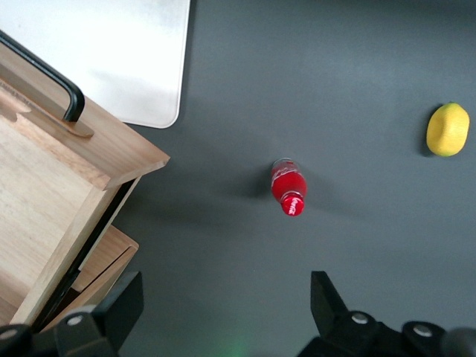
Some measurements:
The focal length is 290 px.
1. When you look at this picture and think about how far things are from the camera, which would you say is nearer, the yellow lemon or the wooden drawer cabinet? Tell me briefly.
I'd say the wooden drawer cabinet.
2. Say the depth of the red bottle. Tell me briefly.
Approximately 39.5cm.
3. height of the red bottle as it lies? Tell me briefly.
It's 19.2cm tall.
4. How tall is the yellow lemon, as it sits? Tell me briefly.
Its top is 5.3cm up.
